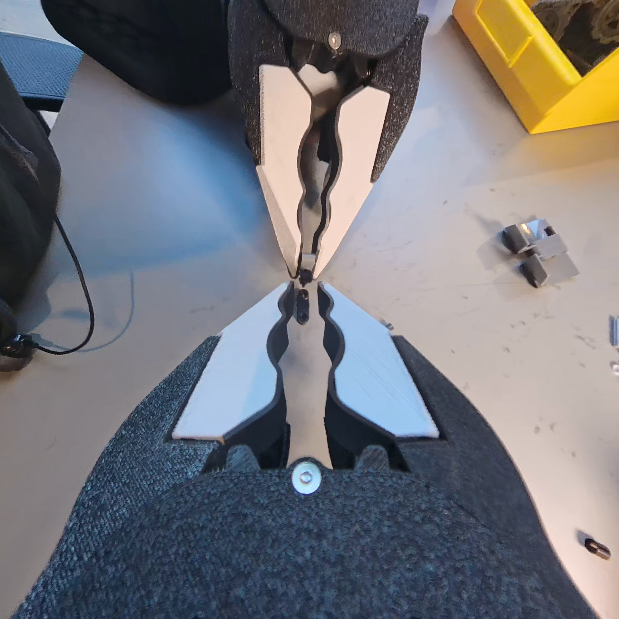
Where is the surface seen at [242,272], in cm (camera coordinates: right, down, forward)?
(-4.8, -2.6, 18.4)

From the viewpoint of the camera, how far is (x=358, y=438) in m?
0.07

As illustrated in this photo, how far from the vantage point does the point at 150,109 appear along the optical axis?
0.21 m

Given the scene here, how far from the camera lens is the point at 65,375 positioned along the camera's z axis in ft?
0.50

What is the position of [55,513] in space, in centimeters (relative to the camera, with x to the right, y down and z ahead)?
(-13.1, 10.5, 13.3)

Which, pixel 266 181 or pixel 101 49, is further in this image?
pixel 101 49

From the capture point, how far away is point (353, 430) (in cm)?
7.0

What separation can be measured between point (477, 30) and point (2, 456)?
519mm

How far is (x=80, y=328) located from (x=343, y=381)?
0.17 metres

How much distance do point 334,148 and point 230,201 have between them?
94 mm

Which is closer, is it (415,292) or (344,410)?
(344,410)

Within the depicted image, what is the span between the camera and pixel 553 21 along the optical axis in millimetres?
255

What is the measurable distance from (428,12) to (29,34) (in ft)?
1.62

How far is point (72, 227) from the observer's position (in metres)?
0.18

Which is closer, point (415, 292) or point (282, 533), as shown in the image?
point (282, 533)

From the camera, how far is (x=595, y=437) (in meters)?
0.18

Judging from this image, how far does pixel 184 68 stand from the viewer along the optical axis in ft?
0.69

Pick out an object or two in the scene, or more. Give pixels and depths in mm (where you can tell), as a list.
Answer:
- grey block assembly [536,256]: 191 mm
- thin black cable [91,309]
- yellow bin [543,63]: 219 mm
